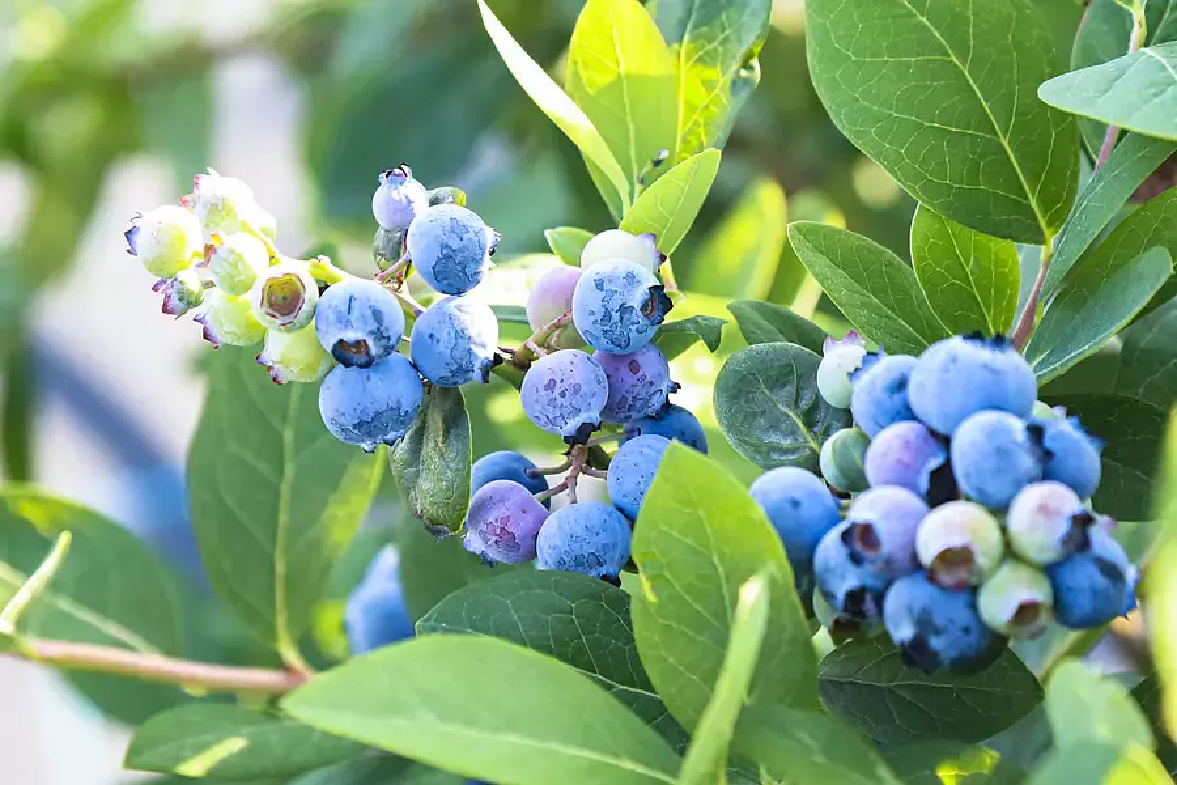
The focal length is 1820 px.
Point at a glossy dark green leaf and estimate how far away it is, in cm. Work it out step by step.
Pixel: (706, 589)
Opposite edges: (672, 442), (751, 701)
Size in the image = √((751 − 672)² + (701 − 442)²) = 271 px
Actual size ≈ 3.2 cm
Depth = focal length × actual size ÷ size in the image = 1820 × 3.2 ÷ 271 = 21.5 cm
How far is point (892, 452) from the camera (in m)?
0.212
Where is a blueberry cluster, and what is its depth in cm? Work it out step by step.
Pixel: (948, 505)
Opposite edges: (818, 387), (1118, 615)
Size in the image = √((1118 − 818)² + (615 − 387)²) = 377 px
Actual size ≈ 4.3 cm
Depth = focal length × actual size ÷ size in the image = 1820 × 4.3 ÷ 377 = 20.8 cm
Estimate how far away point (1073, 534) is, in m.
0.201
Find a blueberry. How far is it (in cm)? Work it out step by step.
Pixel: (971, 382)
Opposite edges: (908, 390), (1033, 373)
Size in the image = √((1033 − 908)² + (390 − 373)²) = 126 px
Actual size ≈ 1.5 cm
Depth = focal length × actual size ÷ size in the image = 1820 × 1.5 ÷ 126 = 21.7 cm
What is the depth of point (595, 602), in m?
0.243
